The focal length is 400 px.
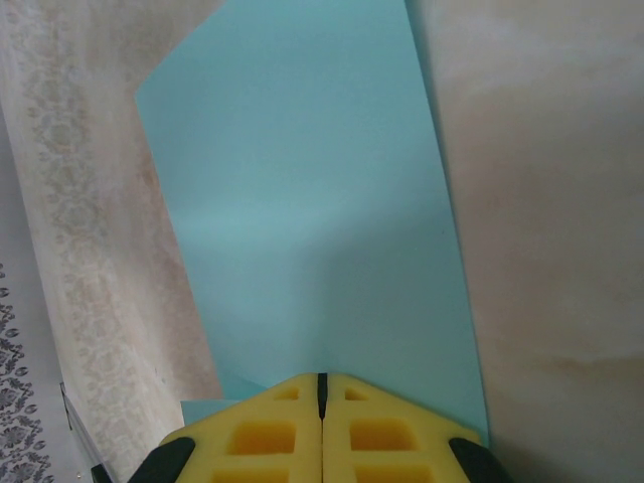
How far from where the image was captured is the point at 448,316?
67mm

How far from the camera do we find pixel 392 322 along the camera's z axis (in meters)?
0.076

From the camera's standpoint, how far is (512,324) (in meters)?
0.060

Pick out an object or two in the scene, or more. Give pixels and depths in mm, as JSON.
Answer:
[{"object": "turquoise paper", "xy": [312, 201], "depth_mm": 85}]

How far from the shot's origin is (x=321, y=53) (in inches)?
2.91

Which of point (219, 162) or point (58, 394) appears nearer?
point (219, 162)

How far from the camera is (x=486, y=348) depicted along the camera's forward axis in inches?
2.52

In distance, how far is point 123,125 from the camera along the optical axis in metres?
0.171

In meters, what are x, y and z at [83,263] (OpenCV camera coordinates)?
(-0.180, 0.013, 0.296)

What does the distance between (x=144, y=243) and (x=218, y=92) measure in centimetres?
10.4

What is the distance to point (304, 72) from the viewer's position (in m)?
0.078

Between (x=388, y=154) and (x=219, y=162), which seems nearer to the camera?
(x=388, y=154)

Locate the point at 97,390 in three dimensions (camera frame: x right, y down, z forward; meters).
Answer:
(-0.206, 0.133, 0.358)

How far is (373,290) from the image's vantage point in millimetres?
78

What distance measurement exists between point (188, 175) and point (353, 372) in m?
0.076

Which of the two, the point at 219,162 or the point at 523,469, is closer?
the point at 523,469

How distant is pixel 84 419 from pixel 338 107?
54.1cm

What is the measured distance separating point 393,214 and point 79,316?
1.217ft
